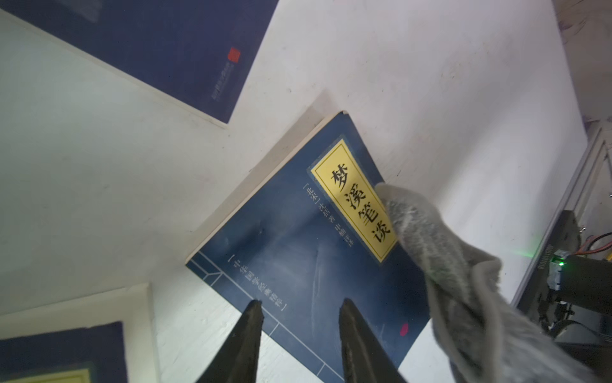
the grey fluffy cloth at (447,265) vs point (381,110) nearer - The grey fluffy cloth at (447,265).
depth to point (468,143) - 23 centimeters.
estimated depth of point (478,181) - 24 centimeters.
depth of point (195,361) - 13 centimeters.
